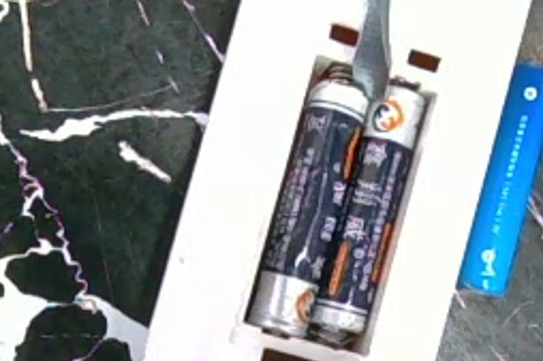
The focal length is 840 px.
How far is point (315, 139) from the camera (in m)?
0.138
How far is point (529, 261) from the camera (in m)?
0.165
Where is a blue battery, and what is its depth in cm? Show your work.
Pixel: (518, 148)
Endpoints: (480, 292), (539, 66)
Size in the image = √((539 - 480)² + (292 - 66)²) = 234 px
Real size ≈ 4.3 cm
Distance from the camera = focal length × real size / size in the image = 840 × 4.3 / 234 = 15.4 cm
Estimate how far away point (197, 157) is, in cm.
15.2
